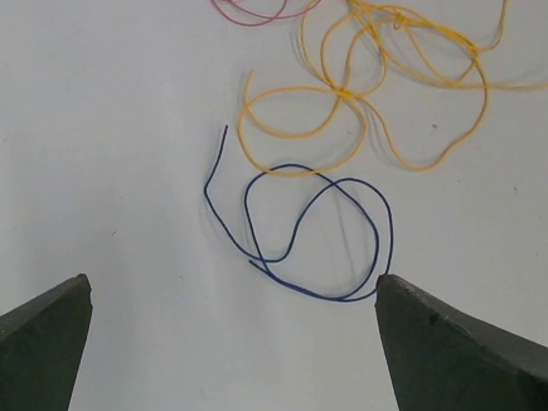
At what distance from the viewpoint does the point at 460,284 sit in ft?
1.23

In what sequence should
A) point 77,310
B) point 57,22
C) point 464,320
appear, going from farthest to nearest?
point 57,22
point 77,310
point 464,320

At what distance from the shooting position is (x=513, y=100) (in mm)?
415

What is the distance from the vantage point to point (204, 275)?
0.34 metres

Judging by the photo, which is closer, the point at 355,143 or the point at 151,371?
the point at 151,371

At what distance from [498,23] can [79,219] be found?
1.216ft

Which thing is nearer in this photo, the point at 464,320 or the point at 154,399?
the point at 464,320

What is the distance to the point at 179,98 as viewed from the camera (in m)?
0.36

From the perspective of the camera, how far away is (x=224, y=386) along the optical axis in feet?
1.07

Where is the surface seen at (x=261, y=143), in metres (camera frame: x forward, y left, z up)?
(0.368, 0.010, 0.046)

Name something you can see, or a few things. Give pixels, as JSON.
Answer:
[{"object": "dark blue cable", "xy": [262, 261]}, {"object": "pinkish-brown cable", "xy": [246, 19]}, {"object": "orange-yellow cable", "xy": [403, 24]}]

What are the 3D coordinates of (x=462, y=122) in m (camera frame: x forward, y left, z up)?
(0.402, -0.148, 0.065)

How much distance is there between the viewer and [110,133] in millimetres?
349

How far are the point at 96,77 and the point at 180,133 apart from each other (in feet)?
0.24

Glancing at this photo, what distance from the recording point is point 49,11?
35.9 cm

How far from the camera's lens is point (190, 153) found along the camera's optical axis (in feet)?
1.17

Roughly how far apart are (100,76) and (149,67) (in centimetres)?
3.6

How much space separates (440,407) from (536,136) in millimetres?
366
